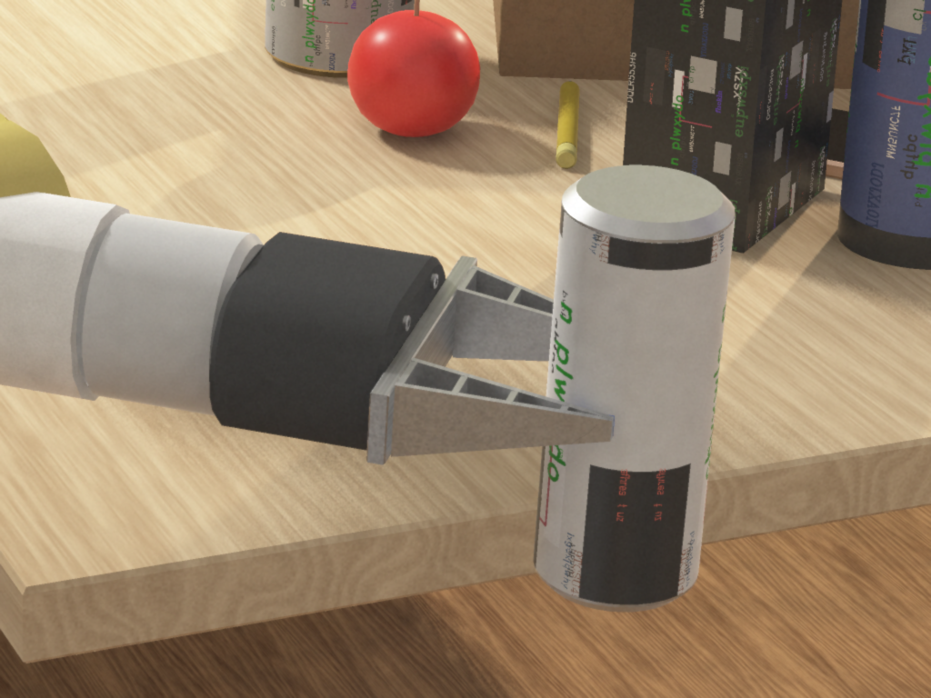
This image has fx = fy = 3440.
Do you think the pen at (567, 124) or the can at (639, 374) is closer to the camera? can
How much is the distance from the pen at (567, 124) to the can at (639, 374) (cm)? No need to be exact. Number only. 57
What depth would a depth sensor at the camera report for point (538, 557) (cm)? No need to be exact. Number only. 109
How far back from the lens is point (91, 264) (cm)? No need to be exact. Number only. 109
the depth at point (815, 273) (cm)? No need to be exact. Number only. 147
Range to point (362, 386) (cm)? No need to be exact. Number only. 105
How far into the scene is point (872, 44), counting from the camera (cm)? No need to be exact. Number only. 146
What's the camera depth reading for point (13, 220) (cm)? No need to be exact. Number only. 109
